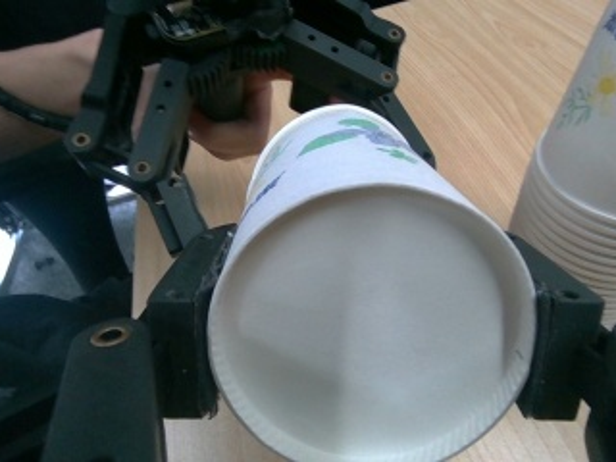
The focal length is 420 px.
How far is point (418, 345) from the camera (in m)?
0.077
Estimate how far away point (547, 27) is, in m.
0.429
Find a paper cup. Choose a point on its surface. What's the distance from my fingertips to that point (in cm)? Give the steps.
Where the fingertips would meet: at (347, 262), depth ≈ 11.2 cm
Paper cup: at (370, 318), depth ≈ 7.4 cm
Forward = object depth - fingertip depth = 7.4 - 11.2 = -3.8 cm
Right of the fingertips ≈ 0.1 cm
Down from the fingertips ≈ 0.7 cm
Straight-line distance = √(forward² + right² + down²) = √((-3.8)² + 0.1² + 0.7²) = 3.9 cm
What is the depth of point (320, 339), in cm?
7.5
